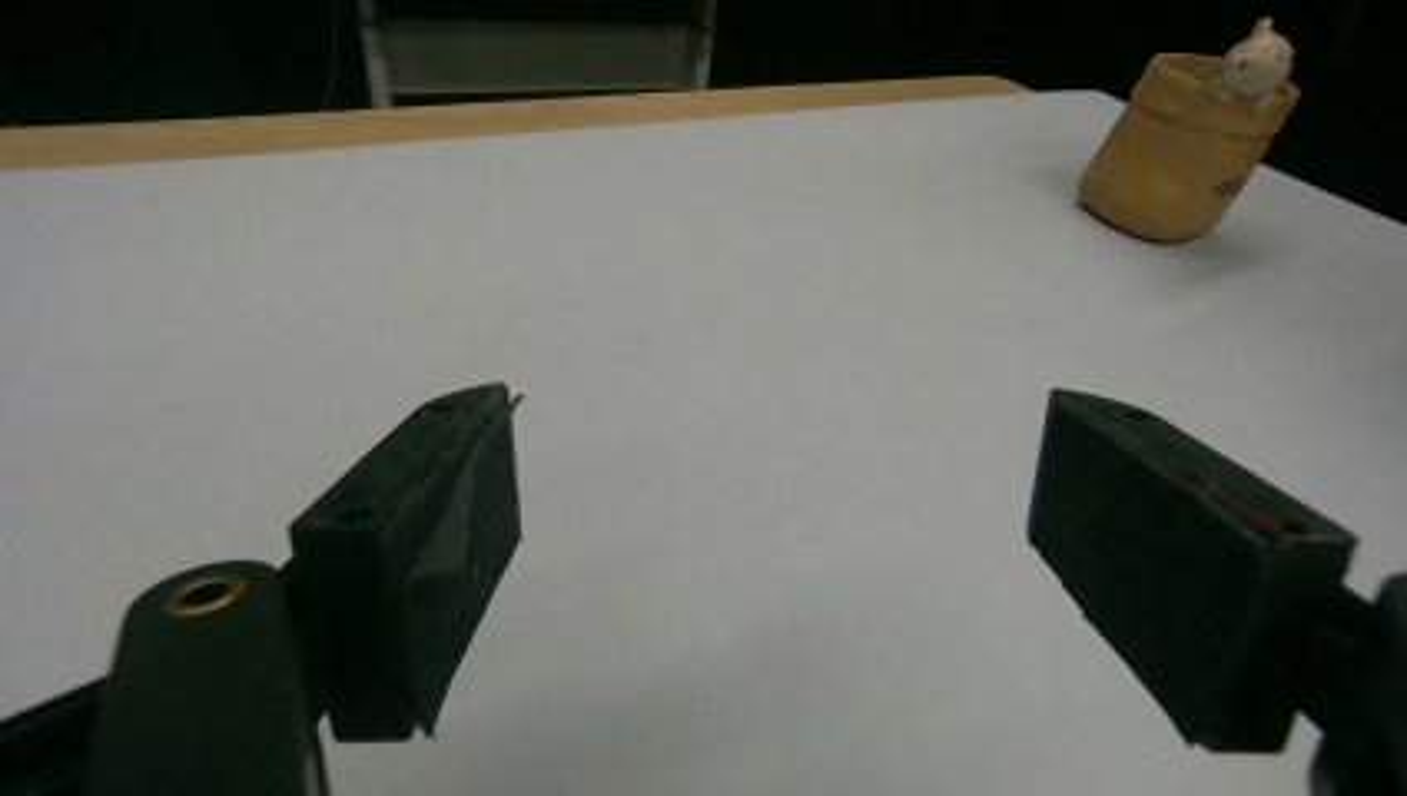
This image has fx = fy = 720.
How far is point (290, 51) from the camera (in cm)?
149.8
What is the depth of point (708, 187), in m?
0.371
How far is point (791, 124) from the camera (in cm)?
45.6
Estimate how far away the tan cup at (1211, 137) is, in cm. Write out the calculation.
True size ~ 7.4 cm
Edge pixels: (1133, 87), (1256, 165)
Apparent size = sqrt((1256 - 1133)**2 + (165 - 87)**2) = 146 px
Depth = focal length * true size / apparent size = 720 * 7.4 / 146 = 36.5 cm
